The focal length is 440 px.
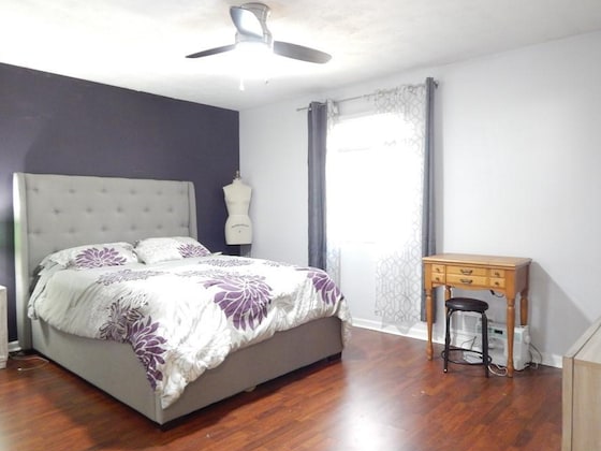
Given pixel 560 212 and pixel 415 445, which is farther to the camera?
pixel 560 212

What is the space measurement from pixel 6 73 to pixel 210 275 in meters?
2.46

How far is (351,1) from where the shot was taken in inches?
101

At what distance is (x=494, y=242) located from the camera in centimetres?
359

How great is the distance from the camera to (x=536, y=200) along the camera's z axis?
338 centimetres

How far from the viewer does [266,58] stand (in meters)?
3.33

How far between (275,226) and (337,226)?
0.95 meters

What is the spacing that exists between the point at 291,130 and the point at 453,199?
6.53 feet

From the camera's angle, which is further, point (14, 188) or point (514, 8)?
point (14, 188)

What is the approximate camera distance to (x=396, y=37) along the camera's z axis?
123 inches

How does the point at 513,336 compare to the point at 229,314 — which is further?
the point at 513,336

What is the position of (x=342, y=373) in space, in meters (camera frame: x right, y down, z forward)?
(0.31, 1.07, 3.21)

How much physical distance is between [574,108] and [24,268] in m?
4.37

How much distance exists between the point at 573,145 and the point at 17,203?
14.0 ft

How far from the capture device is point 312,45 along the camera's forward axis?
3281mm

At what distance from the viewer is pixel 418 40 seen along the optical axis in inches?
126

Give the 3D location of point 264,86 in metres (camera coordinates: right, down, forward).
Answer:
(-0.36, -1.38, 4.37)

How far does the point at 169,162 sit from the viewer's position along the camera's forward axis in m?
4.73

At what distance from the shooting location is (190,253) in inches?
162

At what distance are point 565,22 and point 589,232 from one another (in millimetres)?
1438

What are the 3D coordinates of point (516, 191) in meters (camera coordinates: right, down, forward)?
(1.68, -0.26, 3.47)

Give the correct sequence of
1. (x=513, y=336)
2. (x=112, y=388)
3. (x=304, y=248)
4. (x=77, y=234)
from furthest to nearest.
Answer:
(x=304, y=248), (x=77, y=234), (x=513, y=336), (x=112, y=388)

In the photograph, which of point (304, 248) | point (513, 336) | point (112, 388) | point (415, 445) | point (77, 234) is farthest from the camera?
point (304, 248)
